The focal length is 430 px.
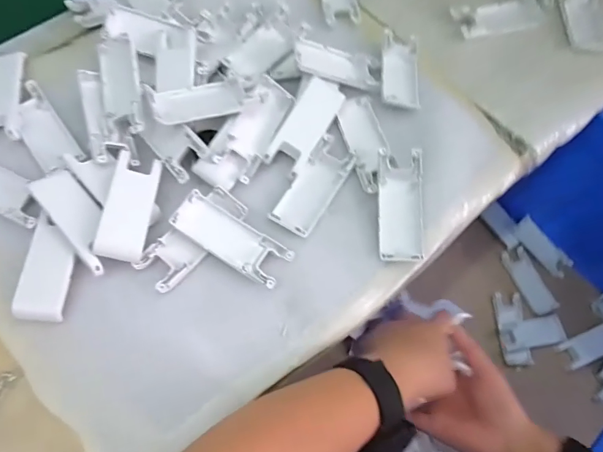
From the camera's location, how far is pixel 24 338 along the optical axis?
0.321m

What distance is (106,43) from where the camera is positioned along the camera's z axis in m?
0.411

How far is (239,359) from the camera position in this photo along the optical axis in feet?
1.147

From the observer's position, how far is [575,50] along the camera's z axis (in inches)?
20.17

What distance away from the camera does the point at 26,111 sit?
39.6 centimetres

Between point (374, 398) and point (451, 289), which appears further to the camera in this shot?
point (451, 289)

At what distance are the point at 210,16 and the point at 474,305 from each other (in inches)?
21.49

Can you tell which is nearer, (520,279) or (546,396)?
(546,396)

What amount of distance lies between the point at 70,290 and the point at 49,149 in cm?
14.5

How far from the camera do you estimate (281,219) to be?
0.389 meters

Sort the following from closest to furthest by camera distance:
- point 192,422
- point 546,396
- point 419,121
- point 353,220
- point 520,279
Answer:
point 192,422 < point 353,220 < point 419,121 < point 546,396 < point 520,279

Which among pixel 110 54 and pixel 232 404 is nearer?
pixel 232 404

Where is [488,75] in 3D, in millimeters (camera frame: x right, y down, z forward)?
(197, -159, 493)

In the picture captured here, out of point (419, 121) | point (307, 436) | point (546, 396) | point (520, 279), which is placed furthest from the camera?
point (520, 279)

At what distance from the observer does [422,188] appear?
41.1 centimetres

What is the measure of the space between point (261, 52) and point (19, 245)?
29.7cm

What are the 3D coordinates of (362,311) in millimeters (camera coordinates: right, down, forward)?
(52, 77, 382)

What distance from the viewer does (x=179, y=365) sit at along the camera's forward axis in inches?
13.35

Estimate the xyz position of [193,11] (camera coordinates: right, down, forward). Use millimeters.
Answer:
(-111, -215, 444)

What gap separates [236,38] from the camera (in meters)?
0.452

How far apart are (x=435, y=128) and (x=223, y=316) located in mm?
276

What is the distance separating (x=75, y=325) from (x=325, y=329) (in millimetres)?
208

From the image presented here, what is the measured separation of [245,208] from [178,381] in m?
0.159
